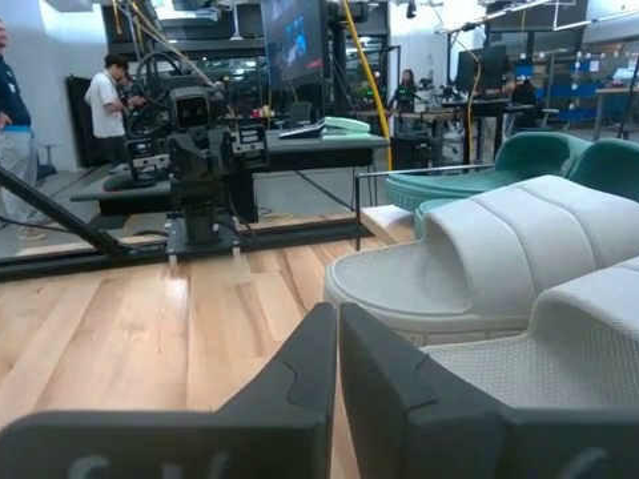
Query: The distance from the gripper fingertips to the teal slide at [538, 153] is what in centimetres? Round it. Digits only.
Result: 36
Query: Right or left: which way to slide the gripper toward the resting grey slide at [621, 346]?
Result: right
